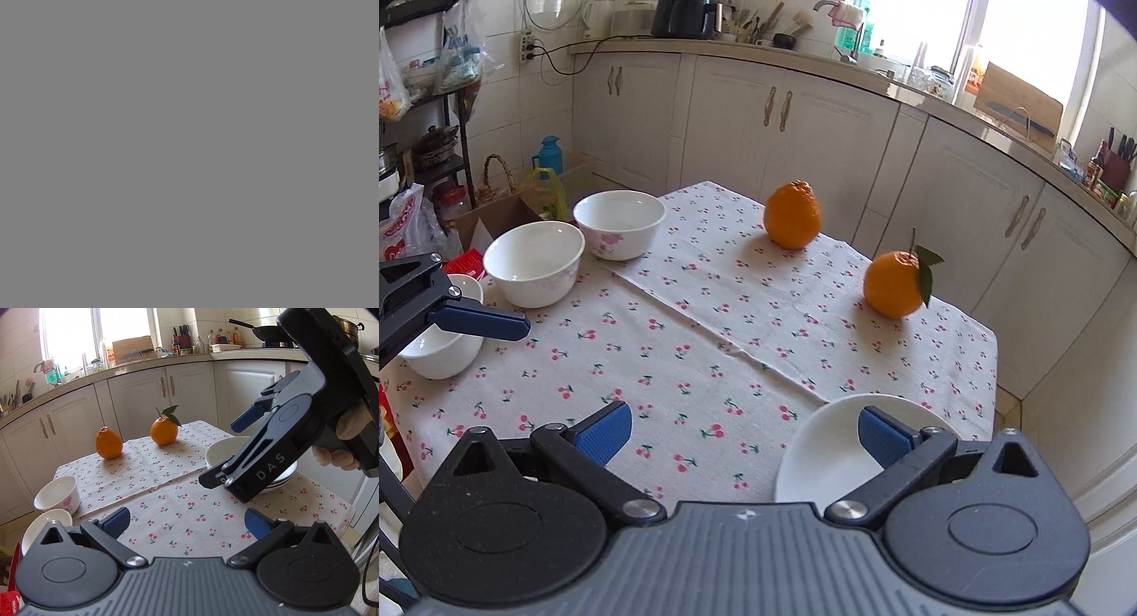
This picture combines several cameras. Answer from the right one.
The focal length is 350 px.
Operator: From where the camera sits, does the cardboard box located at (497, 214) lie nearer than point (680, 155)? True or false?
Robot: True
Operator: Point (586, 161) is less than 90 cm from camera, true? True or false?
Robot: False
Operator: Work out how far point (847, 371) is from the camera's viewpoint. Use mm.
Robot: The camera is 343 mm from point (847, 371).
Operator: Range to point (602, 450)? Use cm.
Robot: I'd say 10.6 cm.
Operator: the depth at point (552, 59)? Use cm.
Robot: Around 117.1 cm.
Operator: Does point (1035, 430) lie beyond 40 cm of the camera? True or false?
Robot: True
